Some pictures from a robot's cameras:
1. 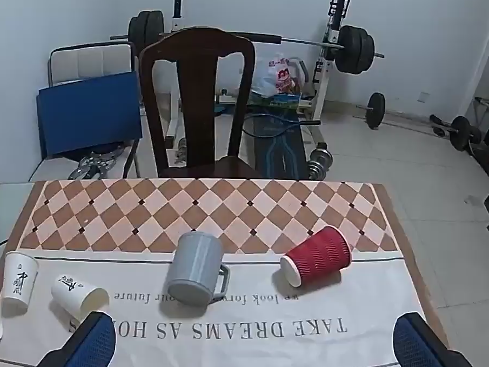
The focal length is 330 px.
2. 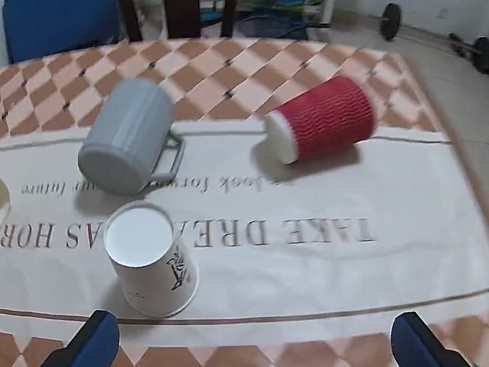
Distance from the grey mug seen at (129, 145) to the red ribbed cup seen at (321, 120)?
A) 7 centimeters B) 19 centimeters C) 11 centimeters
B

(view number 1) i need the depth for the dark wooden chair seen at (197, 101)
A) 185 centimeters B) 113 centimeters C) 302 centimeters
B

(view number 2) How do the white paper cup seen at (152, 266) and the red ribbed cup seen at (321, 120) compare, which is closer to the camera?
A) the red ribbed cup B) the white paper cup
B

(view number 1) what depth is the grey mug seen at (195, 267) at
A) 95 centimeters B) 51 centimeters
B

